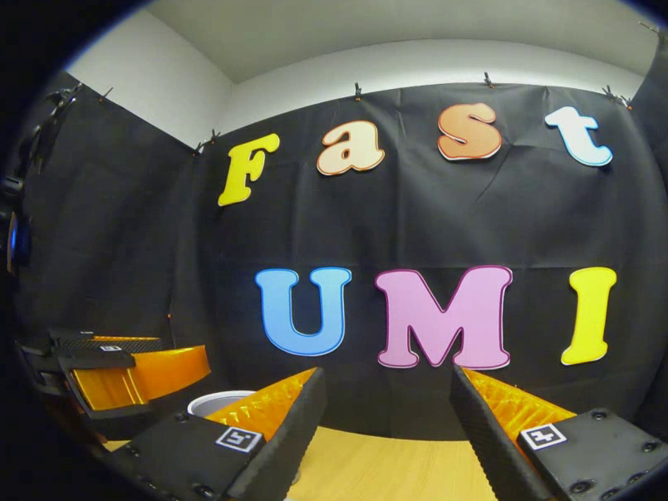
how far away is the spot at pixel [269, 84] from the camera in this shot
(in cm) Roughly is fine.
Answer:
Its depth is about 127 cm.
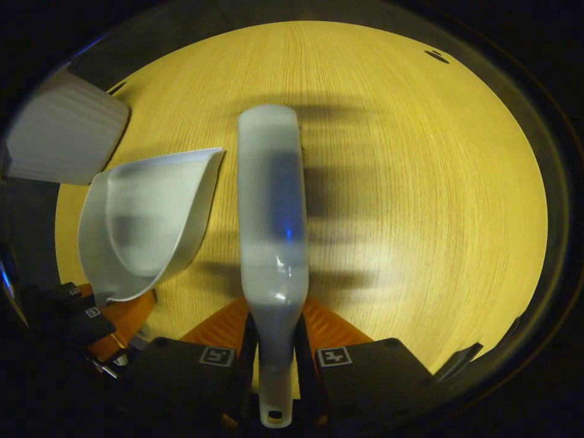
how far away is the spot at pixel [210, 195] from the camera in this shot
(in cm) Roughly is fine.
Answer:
Its depth is about 15 cm.
